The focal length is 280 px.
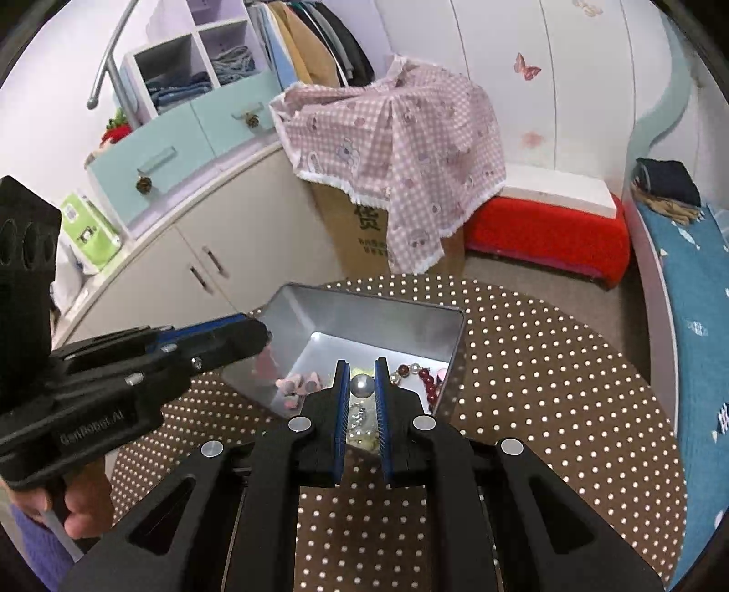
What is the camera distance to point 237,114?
2.479 ft

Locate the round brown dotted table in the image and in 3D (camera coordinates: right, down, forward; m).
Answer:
[546, 387], at (0.139, 0.062, 0.168)

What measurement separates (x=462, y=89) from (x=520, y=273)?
0.84 m

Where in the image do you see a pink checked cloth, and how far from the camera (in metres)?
[396, 136], 0.618 metres

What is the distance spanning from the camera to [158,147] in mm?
590

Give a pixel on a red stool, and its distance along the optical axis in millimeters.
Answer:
[546, 232], 949 millimeters

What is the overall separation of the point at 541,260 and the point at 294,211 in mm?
1061

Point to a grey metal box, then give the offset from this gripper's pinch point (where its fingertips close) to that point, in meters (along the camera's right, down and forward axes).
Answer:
(364, 313), offset (0.003, -0.029, 0.075)

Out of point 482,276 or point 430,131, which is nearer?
point 430,131

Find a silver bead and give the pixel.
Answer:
[361, 386]

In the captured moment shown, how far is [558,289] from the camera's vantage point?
1024mm

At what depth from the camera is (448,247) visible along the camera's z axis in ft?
3.48

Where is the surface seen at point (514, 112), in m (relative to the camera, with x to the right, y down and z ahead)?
(0.710, -0.876, 0.923)

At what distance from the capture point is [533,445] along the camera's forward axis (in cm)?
14.5

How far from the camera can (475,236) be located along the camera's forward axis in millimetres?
1175

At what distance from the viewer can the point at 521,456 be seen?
0.195 feet

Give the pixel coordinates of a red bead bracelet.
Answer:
[426, 382]

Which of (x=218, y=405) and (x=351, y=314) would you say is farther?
(x=218, y=405)

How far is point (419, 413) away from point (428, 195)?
2.452ft

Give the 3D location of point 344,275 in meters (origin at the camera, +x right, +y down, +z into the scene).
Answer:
(-0.068, -0.133, 1.322)

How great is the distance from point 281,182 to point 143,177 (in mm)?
481

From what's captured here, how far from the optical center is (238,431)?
0.22 metres

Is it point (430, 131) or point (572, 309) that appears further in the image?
point (572, 309)
